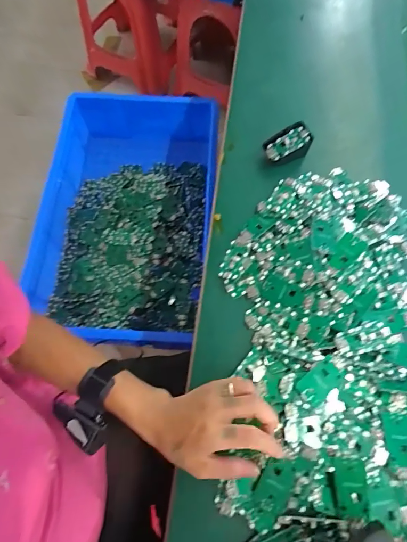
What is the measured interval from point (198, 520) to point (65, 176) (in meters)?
0.83

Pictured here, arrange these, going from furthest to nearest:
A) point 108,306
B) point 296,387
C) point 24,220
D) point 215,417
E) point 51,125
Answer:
point 51,125 > point 24,220 > point 108,306 > point 296,387 > point 215,417

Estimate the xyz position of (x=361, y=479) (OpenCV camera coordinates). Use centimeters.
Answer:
(15.9, 21.0, 36.3)

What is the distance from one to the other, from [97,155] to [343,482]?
0.98 meters

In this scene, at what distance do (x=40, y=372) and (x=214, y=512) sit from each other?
24.9 centimetres

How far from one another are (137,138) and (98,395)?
0.80 metres

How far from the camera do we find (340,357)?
1.365ft

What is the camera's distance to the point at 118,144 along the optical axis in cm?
102.3

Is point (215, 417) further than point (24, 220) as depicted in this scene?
No

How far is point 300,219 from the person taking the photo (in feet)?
1.60

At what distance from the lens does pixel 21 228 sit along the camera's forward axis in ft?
4.39

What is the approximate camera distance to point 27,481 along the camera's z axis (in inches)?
14.67

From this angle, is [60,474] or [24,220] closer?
[60,474]

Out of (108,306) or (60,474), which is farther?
(108,306)

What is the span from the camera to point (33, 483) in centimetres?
38.1

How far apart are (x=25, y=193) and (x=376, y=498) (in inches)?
58.42

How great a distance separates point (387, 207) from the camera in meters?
0.49

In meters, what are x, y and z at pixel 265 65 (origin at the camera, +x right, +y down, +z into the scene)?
(0.117, -0.390, 0.686)

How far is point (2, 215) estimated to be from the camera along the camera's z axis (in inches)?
53.77

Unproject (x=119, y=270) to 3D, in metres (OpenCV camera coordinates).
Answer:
(-0.199, -0.001, 0.857)

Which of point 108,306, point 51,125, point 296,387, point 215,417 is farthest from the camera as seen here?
point 51,125

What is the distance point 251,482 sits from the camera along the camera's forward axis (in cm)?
38.3

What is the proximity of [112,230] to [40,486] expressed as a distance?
23.44 inches
